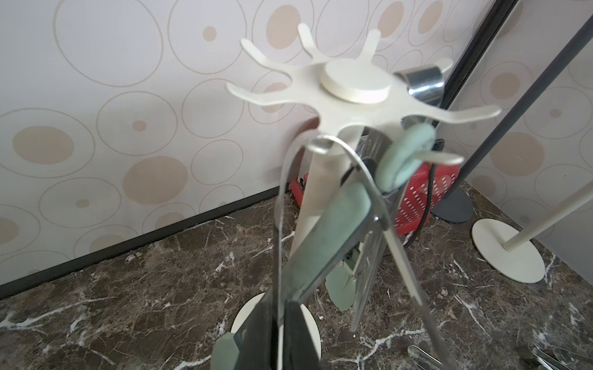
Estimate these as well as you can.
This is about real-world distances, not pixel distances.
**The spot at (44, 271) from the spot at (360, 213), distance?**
The distance is about 56.5 centimetres.

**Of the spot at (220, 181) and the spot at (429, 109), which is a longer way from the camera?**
The spot at (220, 181) is the farther one.

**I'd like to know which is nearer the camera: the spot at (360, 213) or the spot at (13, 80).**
Closer: the spot at (360, 213)

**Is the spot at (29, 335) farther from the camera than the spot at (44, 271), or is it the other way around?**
The spot at (44, 271) is further away.

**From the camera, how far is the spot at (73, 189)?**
Roughly 35.4 centimetres from the viewpoint.

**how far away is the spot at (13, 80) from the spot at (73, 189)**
About 16.3 centimetres.

